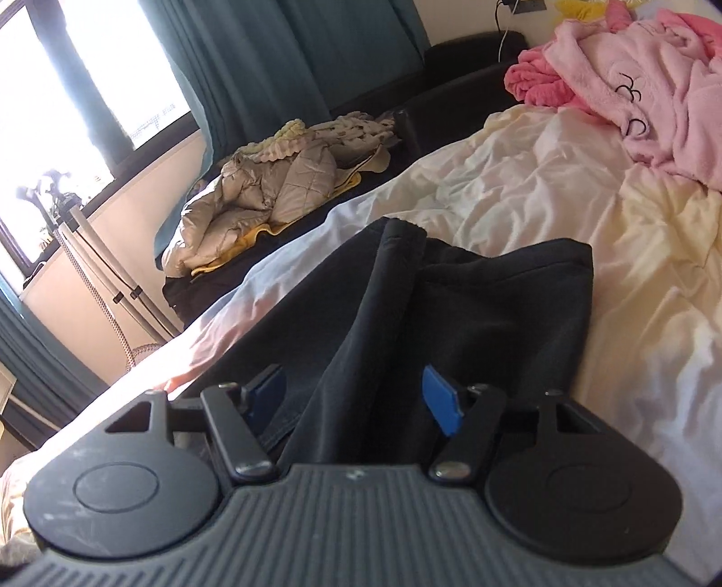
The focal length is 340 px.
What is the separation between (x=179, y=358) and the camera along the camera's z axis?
0.329m

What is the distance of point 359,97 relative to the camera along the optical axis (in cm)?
133.7

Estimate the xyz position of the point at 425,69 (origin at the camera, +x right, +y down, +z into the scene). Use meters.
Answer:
(0.350, -1.087, 1.380)

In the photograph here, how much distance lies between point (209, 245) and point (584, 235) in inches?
34.71

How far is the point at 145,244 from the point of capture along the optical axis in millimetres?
1247

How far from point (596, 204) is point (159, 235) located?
4.308 feet

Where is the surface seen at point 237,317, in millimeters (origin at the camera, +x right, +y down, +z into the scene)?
(-123, 28, 338)

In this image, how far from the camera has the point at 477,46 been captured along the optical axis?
1.027 metres

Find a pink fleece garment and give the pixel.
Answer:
[641, 86]

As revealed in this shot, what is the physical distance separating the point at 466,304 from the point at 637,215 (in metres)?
0.201

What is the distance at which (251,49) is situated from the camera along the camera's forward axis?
1.045 metres

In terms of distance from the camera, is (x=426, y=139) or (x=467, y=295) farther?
(x=426, y=139)

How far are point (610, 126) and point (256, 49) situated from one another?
50.46 inches

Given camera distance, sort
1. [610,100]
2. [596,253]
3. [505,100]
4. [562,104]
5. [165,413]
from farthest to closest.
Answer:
[505,100] > [562,104] > [610,100] > [596,253] > [165,413]

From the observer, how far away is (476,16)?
0.995m

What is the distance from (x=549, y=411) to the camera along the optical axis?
0.238 feet

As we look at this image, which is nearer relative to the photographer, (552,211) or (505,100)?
(552,211)

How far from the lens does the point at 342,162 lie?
3.183 feet
